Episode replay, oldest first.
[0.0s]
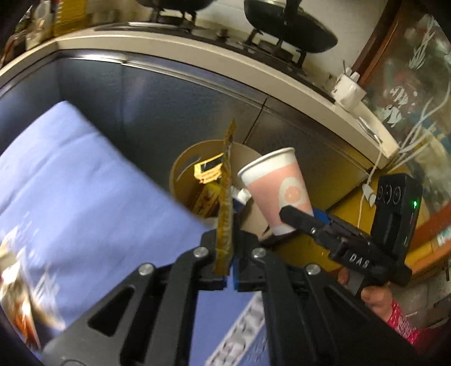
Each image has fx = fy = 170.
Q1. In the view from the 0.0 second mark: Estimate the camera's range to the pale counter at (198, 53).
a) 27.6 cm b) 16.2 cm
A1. a) 27.6 cm

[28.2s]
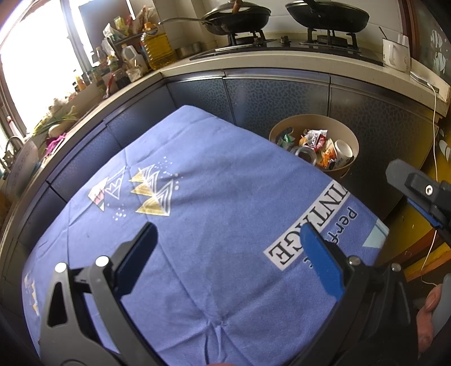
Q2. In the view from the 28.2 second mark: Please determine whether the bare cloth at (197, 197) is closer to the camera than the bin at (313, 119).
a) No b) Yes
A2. b) Yes

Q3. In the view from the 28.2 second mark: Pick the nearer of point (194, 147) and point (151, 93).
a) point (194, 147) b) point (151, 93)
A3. a) point (194, 147)

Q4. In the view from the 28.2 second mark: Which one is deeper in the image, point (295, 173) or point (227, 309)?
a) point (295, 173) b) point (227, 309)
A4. a) point (295, 173)

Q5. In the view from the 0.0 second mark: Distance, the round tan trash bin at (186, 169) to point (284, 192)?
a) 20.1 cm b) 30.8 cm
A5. a) 20.1 cm

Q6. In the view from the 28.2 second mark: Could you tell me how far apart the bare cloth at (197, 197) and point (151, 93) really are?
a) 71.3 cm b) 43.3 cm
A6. a) 71.3 cm

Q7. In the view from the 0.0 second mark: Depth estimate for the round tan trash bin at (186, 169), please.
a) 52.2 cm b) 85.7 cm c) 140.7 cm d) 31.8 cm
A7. d) 31.8 cm

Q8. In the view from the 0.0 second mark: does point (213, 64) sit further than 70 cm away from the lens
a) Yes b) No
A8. b) No

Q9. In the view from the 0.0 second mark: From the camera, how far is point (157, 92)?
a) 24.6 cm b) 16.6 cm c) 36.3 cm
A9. c) 36.3 cm

